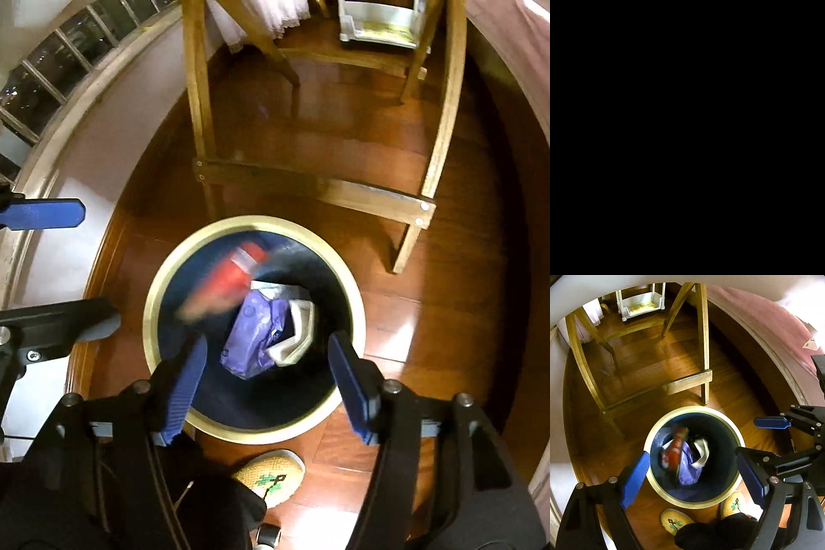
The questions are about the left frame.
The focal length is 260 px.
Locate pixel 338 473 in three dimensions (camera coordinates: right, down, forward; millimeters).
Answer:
(127, 396, 394)

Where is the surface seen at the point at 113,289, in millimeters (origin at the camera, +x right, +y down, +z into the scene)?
(-419, 42, 582)

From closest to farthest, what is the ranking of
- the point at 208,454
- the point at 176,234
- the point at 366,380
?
1. the point at 366,380
2. the point at 208,454
3. the point at 176,234

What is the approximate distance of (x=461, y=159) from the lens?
500mm

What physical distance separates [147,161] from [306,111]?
46.4cm

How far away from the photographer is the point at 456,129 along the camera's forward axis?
1.718 feet

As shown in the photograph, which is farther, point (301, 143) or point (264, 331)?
point (301, 143)

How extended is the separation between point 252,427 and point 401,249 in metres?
0.372

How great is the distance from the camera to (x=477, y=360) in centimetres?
39.5

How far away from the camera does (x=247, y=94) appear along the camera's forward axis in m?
0.687

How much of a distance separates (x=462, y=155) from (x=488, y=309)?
1.315ft

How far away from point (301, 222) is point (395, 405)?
48.4 centimetres

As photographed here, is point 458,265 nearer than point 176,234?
Yes

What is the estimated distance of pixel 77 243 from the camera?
465 mm

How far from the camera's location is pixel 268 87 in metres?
0.680

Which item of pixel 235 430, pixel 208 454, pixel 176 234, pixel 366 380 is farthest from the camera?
pixel 176 234

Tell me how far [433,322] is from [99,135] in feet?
2.663

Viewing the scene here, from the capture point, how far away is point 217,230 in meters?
0.280

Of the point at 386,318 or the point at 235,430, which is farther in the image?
the point at 386,318

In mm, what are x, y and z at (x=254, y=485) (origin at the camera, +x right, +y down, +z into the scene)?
(-35, 382, 356)

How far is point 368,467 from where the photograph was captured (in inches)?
15.20

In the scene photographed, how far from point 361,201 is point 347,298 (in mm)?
196

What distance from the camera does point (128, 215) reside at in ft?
1.941
